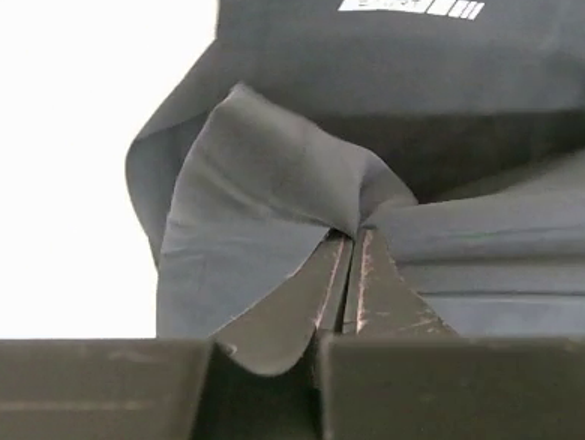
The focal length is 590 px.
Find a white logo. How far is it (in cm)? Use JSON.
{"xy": [356, 0], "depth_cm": 24.9}
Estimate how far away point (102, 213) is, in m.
0.292
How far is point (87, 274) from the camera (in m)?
0.309
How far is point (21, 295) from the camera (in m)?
0.309
